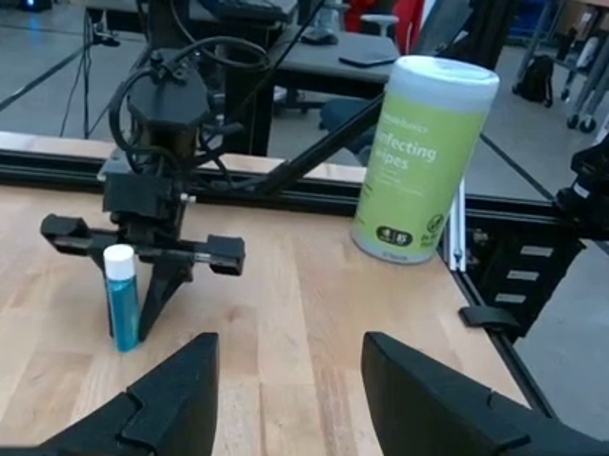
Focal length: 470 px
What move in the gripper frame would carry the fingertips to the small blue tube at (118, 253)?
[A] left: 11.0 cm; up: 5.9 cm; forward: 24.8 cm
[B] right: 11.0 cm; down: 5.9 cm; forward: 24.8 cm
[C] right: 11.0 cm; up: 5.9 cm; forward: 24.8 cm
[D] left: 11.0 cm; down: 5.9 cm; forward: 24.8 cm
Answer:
D
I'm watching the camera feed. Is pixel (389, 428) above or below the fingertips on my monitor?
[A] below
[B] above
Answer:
A
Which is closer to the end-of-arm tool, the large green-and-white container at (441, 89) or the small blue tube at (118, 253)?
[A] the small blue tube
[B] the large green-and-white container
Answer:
A
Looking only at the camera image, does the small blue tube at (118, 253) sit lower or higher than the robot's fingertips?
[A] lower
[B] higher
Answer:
B
